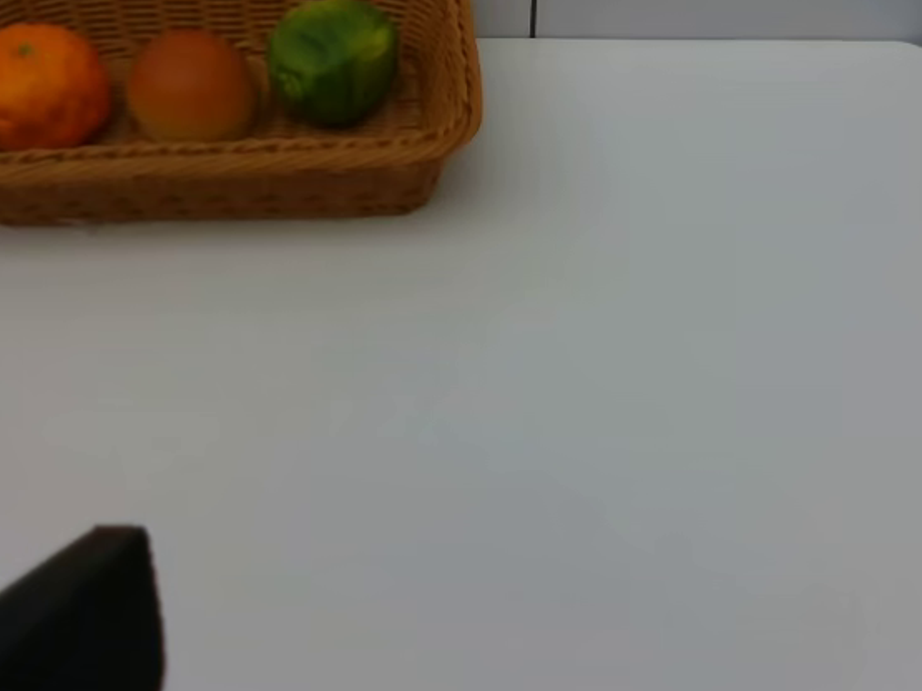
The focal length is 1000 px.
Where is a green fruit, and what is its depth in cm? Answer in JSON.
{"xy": [333, 47], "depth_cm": 51.5}
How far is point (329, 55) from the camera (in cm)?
51.3
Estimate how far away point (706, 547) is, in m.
0.408
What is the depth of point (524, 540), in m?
0.408
